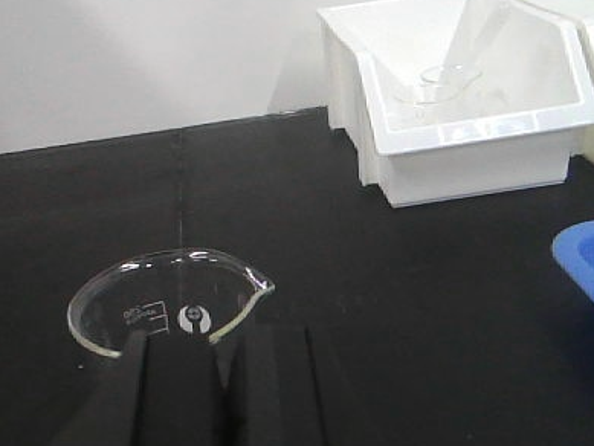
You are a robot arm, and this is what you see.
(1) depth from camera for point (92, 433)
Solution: 8.5 cm
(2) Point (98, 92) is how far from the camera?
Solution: 75.8 cm
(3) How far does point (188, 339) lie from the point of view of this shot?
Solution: 10.8 cm
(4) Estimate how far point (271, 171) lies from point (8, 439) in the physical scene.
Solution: 33.5 cm
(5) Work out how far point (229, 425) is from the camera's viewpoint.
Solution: 9.2 cm
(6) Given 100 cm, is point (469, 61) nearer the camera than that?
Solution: yes
